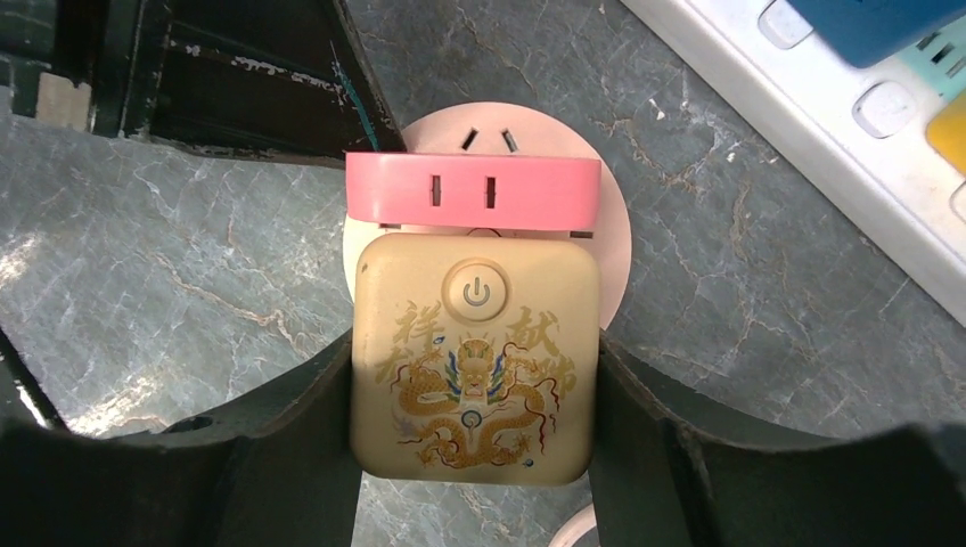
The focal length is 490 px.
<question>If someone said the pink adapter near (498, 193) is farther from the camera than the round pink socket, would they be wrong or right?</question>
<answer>wrong</answer>
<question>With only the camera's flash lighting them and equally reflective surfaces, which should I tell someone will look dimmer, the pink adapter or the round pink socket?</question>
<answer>the round pink socket</answer>
